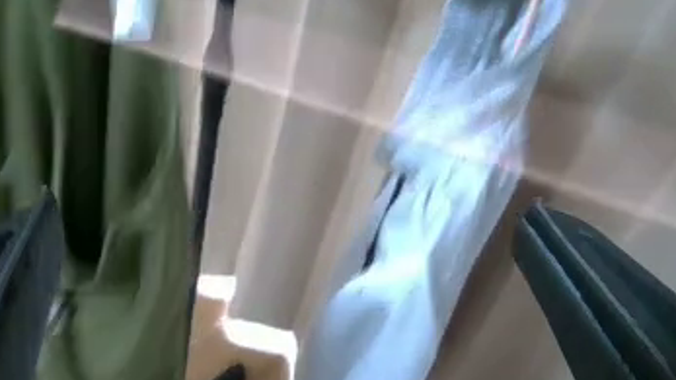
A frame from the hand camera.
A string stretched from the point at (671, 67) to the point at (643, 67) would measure 0.9in.
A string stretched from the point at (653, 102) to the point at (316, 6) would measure 17.0in.
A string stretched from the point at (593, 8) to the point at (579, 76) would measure 2.8in.
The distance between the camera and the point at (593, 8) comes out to 26.9in.
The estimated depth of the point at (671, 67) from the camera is 26.2in.
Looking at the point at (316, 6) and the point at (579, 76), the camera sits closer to the point at (579, 76).
